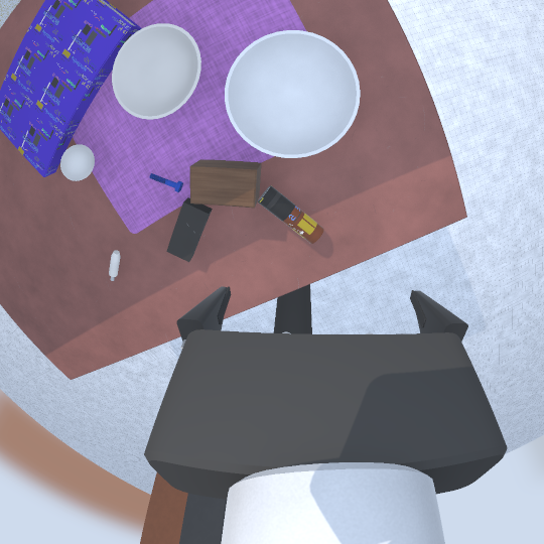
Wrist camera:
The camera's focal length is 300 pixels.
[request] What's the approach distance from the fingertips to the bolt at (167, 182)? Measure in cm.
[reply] ~14 centimetres
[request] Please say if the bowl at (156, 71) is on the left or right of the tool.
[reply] left
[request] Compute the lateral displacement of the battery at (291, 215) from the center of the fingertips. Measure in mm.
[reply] 24 millimetres to the left
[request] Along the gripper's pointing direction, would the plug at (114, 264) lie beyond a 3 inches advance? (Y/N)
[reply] Y
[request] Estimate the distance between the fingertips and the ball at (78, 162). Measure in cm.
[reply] ~27 centimetres
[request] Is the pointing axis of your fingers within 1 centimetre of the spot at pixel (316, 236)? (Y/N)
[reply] N
